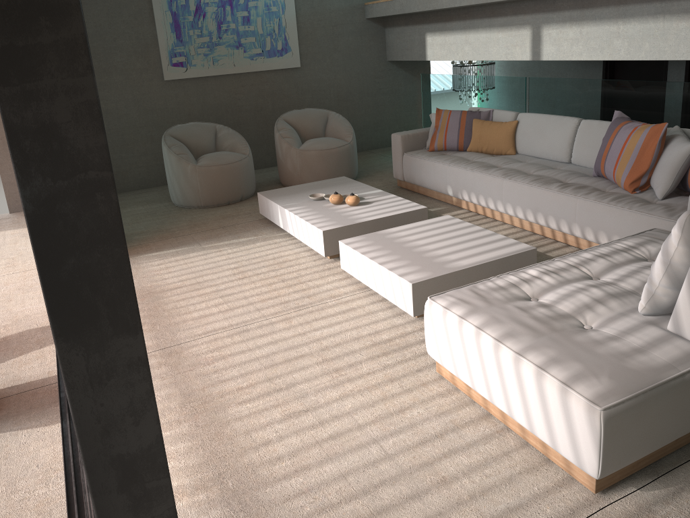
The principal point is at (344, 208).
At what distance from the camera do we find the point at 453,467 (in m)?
2.21

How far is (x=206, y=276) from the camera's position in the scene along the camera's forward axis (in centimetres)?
425

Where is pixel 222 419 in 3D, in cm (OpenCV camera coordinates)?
(-54, 92, 260)

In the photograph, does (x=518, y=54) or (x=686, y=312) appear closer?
(x=686, y=312)

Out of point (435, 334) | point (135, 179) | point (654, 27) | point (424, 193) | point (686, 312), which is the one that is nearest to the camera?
point (686, 312)

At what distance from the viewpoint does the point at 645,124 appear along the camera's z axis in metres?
4.08

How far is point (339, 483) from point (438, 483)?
36 cm

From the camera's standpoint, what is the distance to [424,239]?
12.8 ft

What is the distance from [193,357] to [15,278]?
2232 millimetres

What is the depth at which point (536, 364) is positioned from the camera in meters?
2.13

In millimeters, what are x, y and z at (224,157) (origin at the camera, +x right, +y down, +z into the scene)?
(-1237, -526, 6091)

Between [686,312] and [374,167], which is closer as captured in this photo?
[686,312]

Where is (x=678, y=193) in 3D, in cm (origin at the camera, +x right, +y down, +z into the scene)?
(226, -11, 403)

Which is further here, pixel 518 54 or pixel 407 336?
pixel 518 54

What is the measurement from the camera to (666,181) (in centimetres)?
384

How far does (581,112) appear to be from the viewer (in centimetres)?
605

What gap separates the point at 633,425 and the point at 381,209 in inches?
113

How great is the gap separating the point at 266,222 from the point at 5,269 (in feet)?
7.02

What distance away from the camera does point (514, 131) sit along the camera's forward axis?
5.53m

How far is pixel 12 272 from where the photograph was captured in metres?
4.70

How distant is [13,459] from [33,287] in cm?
212

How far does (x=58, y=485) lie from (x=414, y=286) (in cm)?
187

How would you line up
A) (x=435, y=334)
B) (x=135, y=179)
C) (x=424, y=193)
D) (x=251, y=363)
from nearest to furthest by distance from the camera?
1. (x=435, y=334)
2. (x=251, y=363)
3. (x=424, y=193)
4. (x=135, y=179)
